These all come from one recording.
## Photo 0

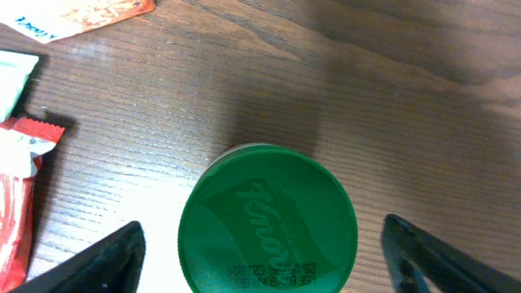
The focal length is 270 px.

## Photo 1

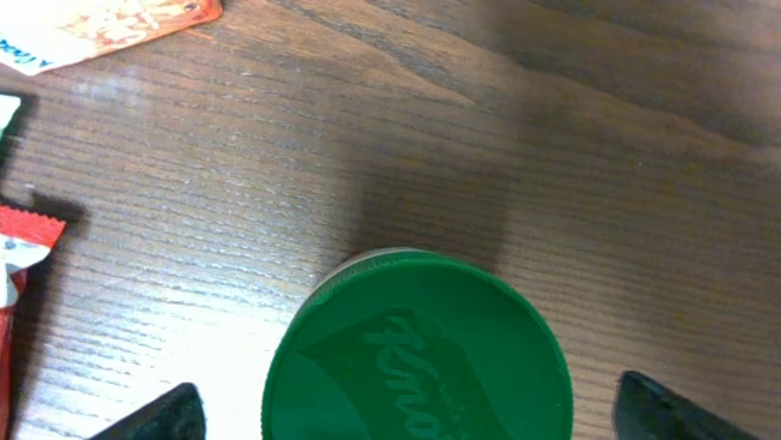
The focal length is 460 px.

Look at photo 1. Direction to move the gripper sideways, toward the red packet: left.
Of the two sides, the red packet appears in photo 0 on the left.
